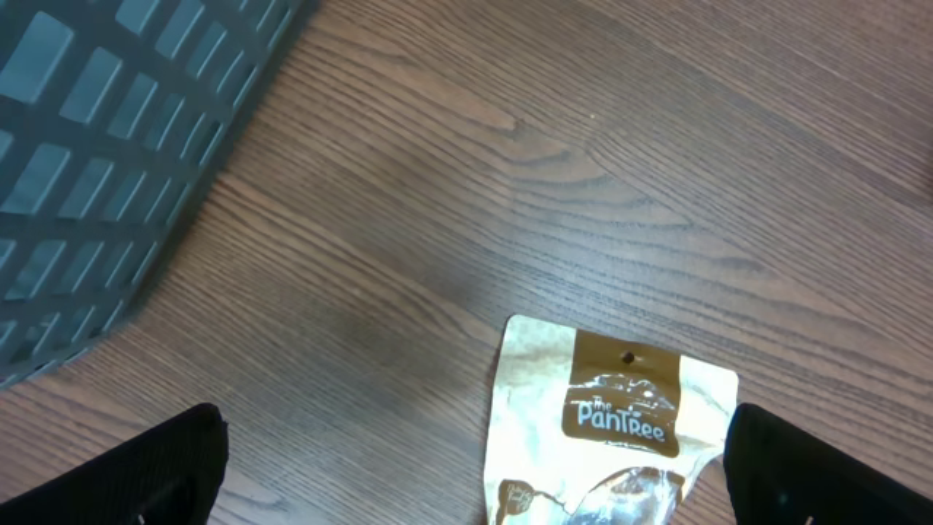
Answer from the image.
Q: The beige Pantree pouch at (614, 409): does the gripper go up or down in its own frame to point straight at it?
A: down
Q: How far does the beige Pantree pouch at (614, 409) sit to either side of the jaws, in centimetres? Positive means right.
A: 8.8
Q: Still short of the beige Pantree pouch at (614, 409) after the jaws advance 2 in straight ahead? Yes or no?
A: yes
